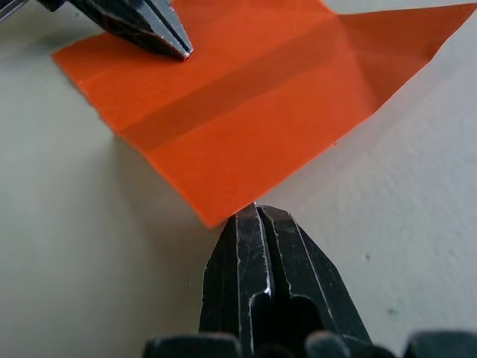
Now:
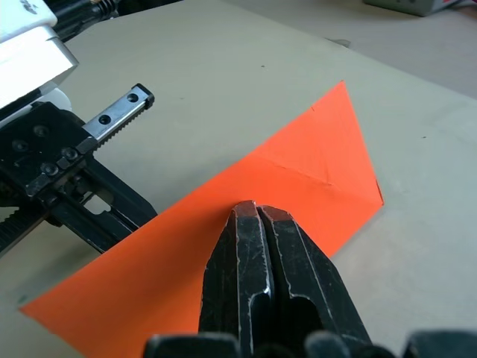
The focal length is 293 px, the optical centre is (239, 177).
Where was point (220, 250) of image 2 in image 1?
on the gripper
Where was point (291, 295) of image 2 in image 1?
on the gripper
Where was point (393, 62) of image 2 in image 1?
out of view
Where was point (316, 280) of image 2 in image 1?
on the gripper
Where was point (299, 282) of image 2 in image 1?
on the gripper
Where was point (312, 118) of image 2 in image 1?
out of view
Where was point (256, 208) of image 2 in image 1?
on the gripper
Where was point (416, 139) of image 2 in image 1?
out of view
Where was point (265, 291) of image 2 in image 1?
on the gripper
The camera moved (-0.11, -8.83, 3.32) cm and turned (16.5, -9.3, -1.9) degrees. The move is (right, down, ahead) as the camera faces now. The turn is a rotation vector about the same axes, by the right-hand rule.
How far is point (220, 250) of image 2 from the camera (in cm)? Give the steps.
In image 1: it moves with the camera, so can't triangulate
Estimated depth ~ 7.2 cm
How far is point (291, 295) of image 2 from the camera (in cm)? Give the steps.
In image 1: it moves with the camera, so can't triangulate
Estimated depth ~ 5.8 cm
